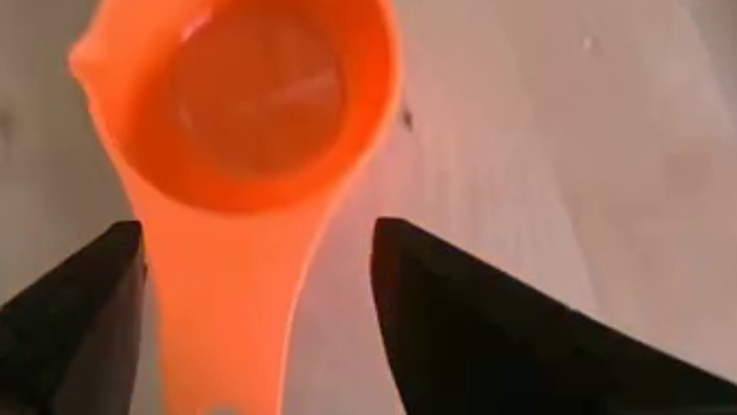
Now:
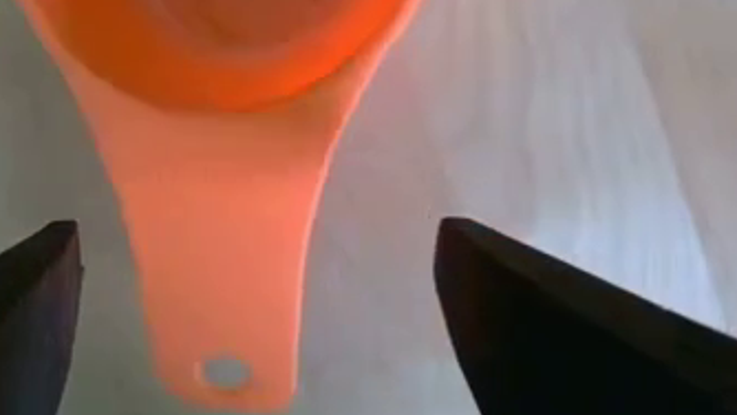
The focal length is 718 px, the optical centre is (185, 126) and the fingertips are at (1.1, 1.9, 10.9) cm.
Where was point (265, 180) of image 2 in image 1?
[263, 265]
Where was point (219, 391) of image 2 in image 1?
out of view
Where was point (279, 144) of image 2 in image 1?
[275, 239]
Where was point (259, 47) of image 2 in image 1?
[265, 166]
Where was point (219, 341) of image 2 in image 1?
[219, 396]
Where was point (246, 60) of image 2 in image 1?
[255, 176]
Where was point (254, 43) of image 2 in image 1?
[262, 163]
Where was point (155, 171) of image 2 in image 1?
[183, 255]
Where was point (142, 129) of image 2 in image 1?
[175, 222]
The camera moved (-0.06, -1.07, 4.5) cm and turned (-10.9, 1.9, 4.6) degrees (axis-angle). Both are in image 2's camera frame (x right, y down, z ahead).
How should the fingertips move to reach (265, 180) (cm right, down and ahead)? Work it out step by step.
Match in image 1: (263, 265)
Lens distortion: small
Corrected for the turn = (263, 265) rotated by (10.9, -1.9, -4.6) degrees = (243, 121)
Shift in y = 121 - 180 = -59 px
Pixels from centre = 121 - 126 = -5 px
Depth = (focal length × move down - pixels from centre × move ahead) / shift = (718 × (-1.07) - (-5) × 4.5) / (-59) = (-768.26 - (-22.5)) / (-59) = -745.76 / (-59) = 12.6 cm
Right of the camera = (x - centre x) × depth / focal length = (265 - 185) × 12.6 / 718 = 1.4 cm
Down from the camera = (y - centre y) × depth / focal length = (180 - 126) × 12.6 / 718 = 0.9 cm
From the fingertips = (right, down, depth) - fingertips = (1.4, 0.9, 12.6) - (1.1, 1.9, 10.9) = (0.3, -1.0, 1.7) cm
Would the fingertips close on that exact spot? no
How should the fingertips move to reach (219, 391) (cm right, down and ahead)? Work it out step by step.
Match in image 1: out of view, so can't triangulate
Depth ≈ 14.2 cm
Right of the camera = (x - centre x) × depth / focal length = (219 - 185) × 14.2 / 718 = 0.7 cm
Down from the camera = (y - centre y) × depth / focal length = (391 - 126) × 14.2 / 718 = 5.2 cm
From the fingertips = (right, down, depth) - fingertips = (0.7, 5.2, 14.2) - (1.1, 1.9, 10.9) = (-0.4, 3.3, 3.3) cm
Would the fingertips close on that exact spot? no
